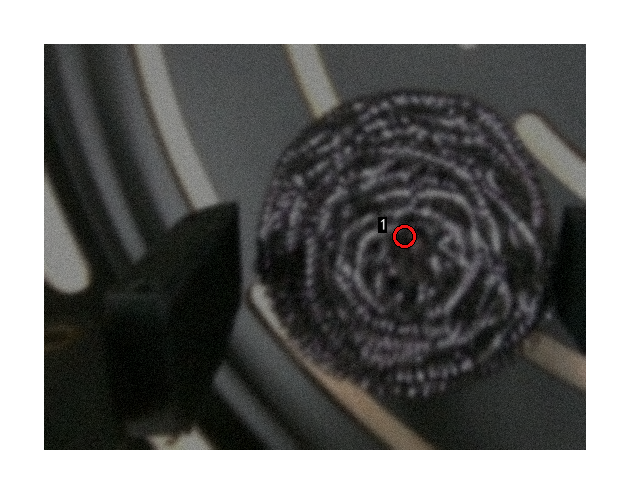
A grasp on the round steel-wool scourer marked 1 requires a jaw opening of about 0.048 metres.
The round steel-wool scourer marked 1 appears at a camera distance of 0.072 metres.
